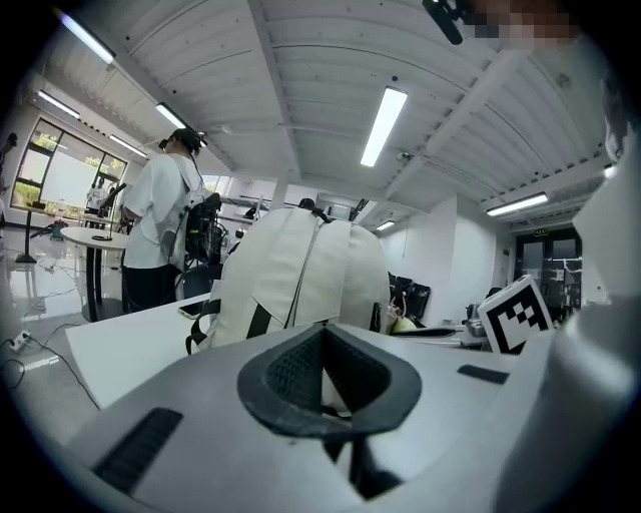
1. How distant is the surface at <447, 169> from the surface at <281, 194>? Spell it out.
eleven feet
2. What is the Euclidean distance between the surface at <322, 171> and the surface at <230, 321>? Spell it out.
twelve feet
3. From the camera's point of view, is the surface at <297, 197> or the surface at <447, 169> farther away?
the surface at <297, 197>
